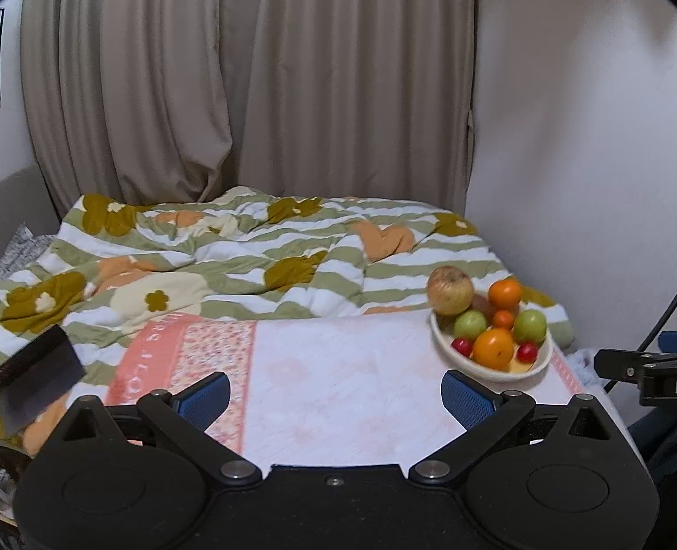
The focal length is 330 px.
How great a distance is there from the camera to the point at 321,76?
125.8 centimetres

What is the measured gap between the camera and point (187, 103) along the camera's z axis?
112.4cm

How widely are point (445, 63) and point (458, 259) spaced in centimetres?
96.1

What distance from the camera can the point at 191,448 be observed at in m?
0.064

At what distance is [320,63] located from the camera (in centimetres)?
122.1

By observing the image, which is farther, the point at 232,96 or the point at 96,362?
the point at 232,96

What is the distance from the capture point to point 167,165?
49.93 inches

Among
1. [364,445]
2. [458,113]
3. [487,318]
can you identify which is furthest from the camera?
[458,113]

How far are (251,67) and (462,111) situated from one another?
37.02 inches

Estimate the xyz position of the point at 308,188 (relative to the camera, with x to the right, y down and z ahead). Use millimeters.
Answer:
(-146, -418, 1561)

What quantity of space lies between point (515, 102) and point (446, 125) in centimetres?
43.4

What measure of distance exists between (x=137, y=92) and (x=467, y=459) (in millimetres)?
1556

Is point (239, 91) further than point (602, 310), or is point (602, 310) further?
point (239, 91)

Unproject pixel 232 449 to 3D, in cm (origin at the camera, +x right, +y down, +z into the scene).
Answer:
(-11.6, 18.8, 31.1)

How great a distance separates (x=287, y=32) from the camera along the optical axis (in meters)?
1.125

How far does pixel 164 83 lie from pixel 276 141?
1.925 ft

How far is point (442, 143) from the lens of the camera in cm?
146.2

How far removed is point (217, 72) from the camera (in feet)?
3.531

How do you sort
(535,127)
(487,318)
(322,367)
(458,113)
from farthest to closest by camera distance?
(458,113), (535,127), (487,318), (322,367)

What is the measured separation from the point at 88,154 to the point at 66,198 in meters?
0.265

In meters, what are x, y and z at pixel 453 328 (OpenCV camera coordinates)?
(0.165, 0.075, 0.448)

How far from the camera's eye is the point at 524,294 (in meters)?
0.712

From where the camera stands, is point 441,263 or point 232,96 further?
point 232,96
